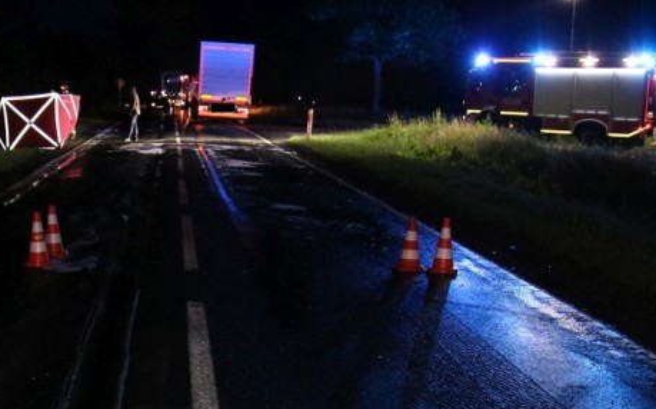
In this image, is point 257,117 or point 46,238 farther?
point 257,117

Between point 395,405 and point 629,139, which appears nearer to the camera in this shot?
point 395,405

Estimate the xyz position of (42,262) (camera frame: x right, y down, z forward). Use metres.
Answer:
(-3.09, 0.63, 9.31)

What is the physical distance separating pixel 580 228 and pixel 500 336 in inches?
219

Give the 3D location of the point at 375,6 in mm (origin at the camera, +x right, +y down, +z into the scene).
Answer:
(2641, -11085, 48100)

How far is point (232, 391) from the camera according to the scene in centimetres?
570

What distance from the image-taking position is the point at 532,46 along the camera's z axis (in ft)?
177

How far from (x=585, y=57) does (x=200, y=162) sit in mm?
14847

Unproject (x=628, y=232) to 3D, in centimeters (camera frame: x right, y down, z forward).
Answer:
(422, 39, 1214)

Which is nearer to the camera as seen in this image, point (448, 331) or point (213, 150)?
point (448, 331)

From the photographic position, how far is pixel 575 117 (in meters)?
29.2

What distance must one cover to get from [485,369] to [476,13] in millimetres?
56742

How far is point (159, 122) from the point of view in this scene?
41563 mm

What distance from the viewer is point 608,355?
681cm

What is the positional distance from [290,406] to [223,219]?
7.41 meters

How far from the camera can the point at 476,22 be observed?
6041cm

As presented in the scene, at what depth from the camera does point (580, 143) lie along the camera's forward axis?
28245mm

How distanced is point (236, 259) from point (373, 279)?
1.73m

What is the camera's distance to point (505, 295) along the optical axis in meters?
8.67

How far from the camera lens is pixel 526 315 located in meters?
7.93

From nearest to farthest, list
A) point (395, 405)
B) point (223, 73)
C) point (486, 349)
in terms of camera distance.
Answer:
point (395, 405), point (486, 349), point (223, 73)

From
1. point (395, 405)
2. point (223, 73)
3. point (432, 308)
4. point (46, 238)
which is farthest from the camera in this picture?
point (223, 73)

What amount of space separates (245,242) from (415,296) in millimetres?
3150
